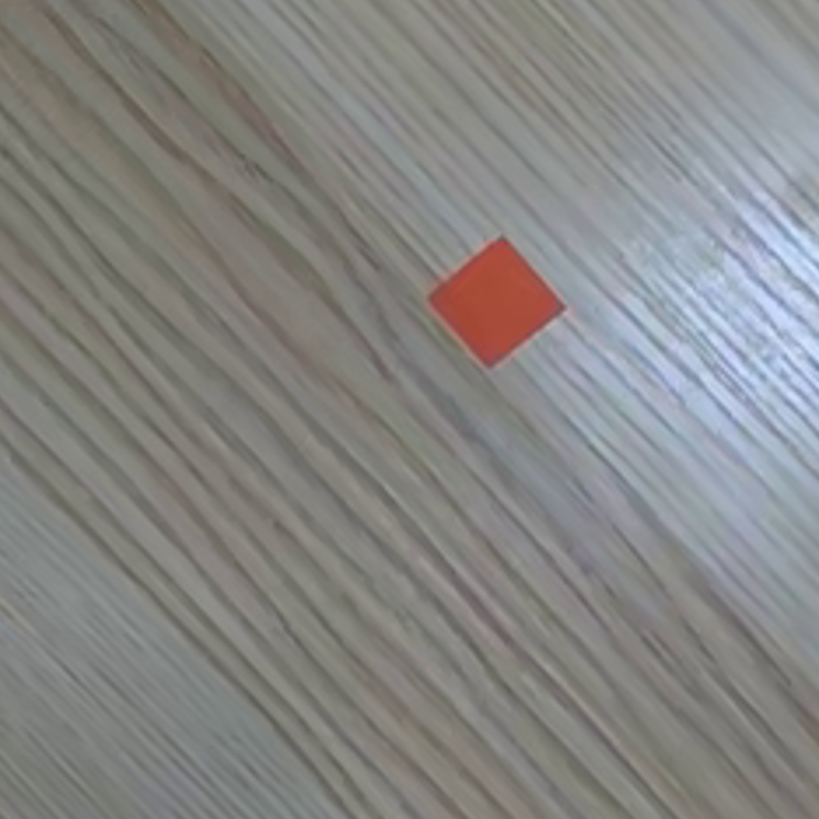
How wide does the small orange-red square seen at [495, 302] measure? 1.9 cm.
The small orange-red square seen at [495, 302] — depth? 27.0 cm.
